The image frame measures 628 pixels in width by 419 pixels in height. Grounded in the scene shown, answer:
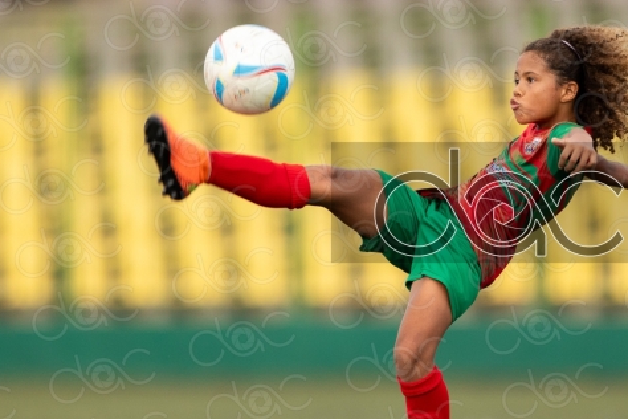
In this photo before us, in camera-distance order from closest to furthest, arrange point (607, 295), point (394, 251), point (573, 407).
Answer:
point (394, 251) → point (573, 407) → point (607, 295)

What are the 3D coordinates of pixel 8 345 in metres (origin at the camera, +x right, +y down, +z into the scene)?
(-1.99, 0.88, 19.06)

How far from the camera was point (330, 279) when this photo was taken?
18705 mm

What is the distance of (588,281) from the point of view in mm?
18261

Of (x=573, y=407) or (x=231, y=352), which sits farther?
(x=231, y=352)

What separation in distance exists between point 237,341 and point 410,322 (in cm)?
1026

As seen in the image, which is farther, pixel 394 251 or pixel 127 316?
pixel 127 316

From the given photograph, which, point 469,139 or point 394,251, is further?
point 469,139

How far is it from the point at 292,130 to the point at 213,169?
10.7 m

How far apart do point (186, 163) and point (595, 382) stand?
9894 millimetres

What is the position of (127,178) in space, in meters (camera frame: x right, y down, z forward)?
(-1.22, -0.20, 19.22)

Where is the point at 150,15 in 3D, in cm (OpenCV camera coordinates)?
(-110, -131, 1972)

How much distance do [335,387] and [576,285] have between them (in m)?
1.73

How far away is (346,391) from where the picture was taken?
17.2 meters

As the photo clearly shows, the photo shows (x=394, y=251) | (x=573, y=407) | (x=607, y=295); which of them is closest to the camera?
(x=394, y=251)

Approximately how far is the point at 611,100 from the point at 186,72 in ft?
33.8

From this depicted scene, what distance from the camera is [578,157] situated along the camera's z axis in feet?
26.7

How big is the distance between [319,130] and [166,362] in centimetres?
178

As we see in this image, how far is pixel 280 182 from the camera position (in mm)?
8213

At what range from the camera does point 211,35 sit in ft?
64.1

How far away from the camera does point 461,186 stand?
9.08m

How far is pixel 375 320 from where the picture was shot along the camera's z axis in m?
18.5

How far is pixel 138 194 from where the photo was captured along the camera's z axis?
19.2m
